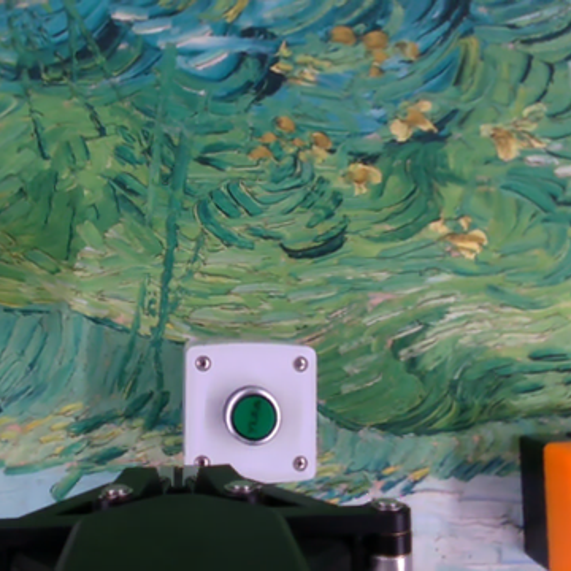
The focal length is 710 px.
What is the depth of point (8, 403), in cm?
45.0
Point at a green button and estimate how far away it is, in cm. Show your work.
Location: (252, 411)
Edge pixels: (230, 417), (276, 417)
Apparent span = 276 - 230 = 46 px
Real span ≈ 2.4 cm
Depth = focal length · real span / apparent span = 710 · 2.4 / 46 = 37.0 cm
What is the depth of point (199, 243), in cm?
45.5
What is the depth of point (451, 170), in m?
0.460
